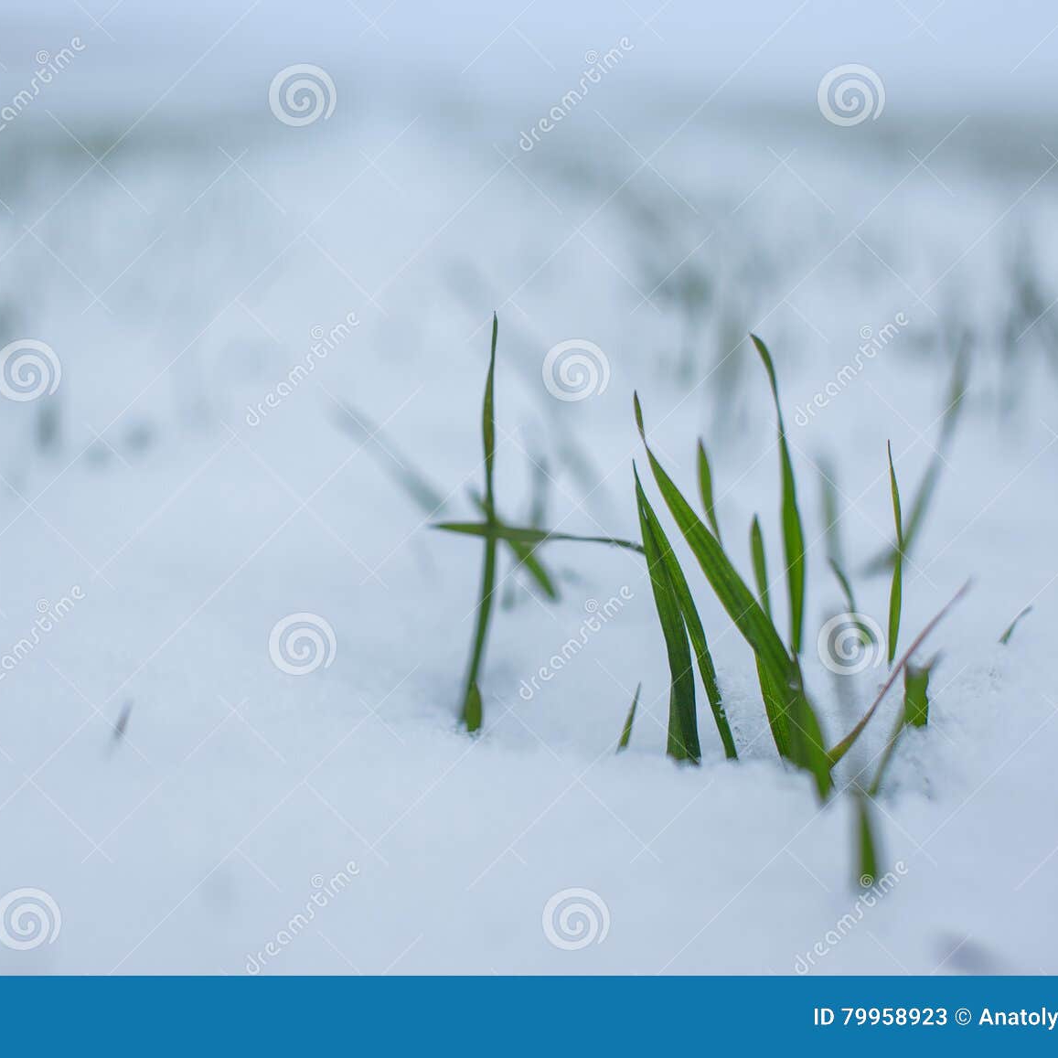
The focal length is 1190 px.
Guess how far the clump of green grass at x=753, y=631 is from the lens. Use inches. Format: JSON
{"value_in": 9.7}
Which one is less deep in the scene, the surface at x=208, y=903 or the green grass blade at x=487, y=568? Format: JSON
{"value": "surface at x=208, y=903"}
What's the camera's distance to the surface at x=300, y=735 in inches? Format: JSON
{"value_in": 10.4}
